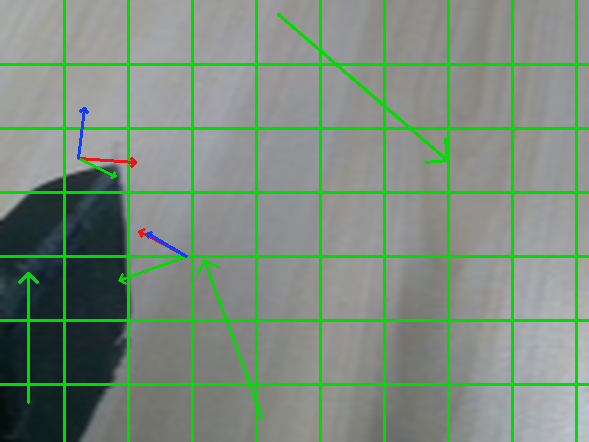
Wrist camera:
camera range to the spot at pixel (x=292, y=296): 17.9cm
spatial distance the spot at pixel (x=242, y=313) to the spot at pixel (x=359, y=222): 3.9cm
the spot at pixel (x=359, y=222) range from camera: 19.0cm
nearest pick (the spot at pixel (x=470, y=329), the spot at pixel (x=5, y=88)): the spot at pixel (x=470, y=329)
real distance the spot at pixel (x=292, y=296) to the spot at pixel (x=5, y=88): 11.4cm
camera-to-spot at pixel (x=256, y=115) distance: 21.2cm
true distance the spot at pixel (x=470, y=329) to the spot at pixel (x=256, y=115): 8.6cm
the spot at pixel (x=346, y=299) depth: 17.8cm
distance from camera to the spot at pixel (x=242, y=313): 17.8cm
